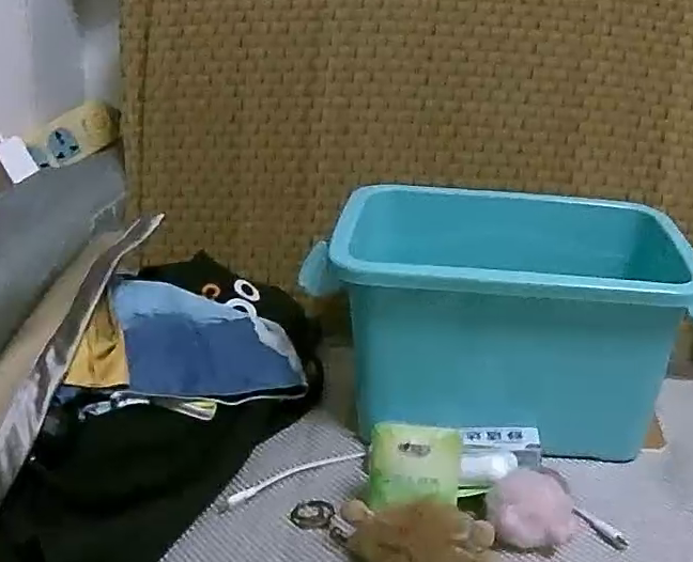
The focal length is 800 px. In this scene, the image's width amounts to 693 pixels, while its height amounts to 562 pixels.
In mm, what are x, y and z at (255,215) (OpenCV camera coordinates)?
(-90, -65, 785)

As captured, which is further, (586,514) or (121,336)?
(121,336)

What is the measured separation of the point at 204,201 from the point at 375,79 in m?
0.203

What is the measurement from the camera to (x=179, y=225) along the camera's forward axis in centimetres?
79.6

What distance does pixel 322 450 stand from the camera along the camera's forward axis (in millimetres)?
592

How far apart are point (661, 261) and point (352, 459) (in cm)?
28.4

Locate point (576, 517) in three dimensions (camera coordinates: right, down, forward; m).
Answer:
(0.155, 0.159, 0.508)

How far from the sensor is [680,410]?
64.1 centimetres

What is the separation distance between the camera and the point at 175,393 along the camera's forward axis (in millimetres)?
573

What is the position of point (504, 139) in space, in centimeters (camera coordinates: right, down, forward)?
(14.6, -13.6, 74.3)

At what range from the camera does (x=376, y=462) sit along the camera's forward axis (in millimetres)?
481

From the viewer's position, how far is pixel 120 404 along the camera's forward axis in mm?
548

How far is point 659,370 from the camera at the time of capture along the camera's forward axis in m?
0.533

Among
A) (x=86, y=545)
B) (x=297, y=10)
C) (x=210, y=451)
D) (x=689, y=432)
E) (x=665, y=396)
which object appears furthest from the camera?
(x=297, y=10)

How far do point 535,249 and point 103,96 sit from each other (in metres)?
0.552

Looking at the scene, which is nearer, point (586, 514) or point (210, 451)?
point (586, 514)

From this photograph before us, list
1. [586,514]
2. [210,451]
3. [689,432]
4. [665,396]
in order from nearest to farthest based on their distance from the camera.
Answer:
[586,514]
[210,451]
[689,432]
[665,396]

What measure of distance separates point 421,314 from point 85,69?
0.598m

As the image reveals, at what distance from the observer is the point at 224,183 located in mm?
780

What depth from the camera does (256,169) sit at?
0.774 meters

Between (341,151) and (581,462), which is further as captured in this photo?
(341,151)

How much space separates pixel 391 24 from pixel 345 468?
0.409m

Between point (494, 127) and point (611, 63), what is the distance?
128 mm
